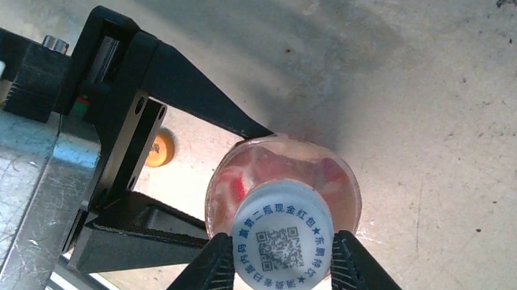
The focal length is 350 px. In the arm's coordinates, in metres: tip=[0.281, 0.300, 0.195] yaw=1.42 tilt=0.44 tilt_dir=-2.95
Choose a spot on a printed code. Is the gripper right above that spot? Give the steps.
Printed code: at (280, 246)
Spot straight below the gripper: (282, 250)
Error right in the image ~ 0.000 m
Error up in the image ~ 0.001 m
Image right, in the arm's axes = (cos(yaw), sin(yaw)) = (cos(1.42), sin(1.42)) = (0.150, 0.989)
Image up, in the arm's axes = (-sin(yaw), cos(yaw)) = (-0.989, 0.150)
Move = error right * image right + error up * image up = 0.000 * (0.150, 0.989) + 0.001 * (-0.989, 0.150) = (-0.001, 0.000) m
Target = tip + move = (0.281, 0.300) + (-0.001, 0.000) = (0.280, 0.300) m
Distance to move = sqrt((-0.001)**2 + 0.000**2) = 0.001 m
Lined up (within 0.02 m)? 0.001 < 0.02, so yes
